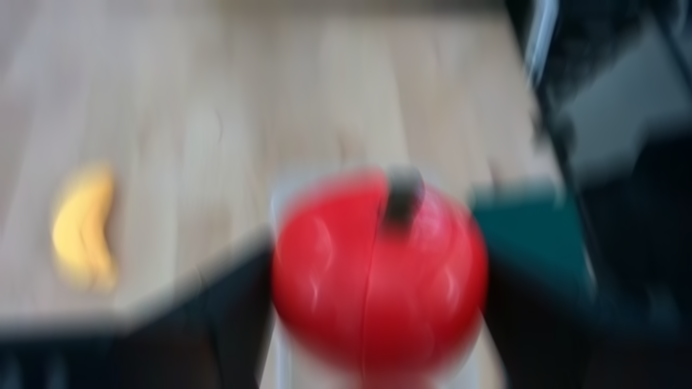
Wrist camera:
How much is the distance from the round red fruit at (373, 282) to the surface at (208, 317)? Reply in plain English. My estimate is 1.3 inches.
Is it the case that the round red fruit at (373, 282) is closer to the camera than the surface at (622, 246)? Yes.
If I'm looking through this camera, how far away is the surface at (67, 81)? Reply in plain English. Maybe 13.9 inches.
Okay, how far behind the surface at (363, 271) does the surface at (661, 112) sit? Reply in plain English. My estimate is 64.0 inches.
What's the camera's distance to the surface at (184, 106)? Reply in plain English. 14.4 inches or so.
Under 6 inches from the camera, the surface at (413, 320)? Yes.
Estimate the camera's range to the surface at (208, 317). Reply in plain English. Maybe 2.5 inches.
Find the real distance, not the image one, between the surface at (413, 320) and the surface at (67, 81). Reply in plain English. Best guess: 17.2 inches.
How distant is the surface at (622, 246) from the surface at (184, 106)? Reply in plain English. It's about 29.7 inches.
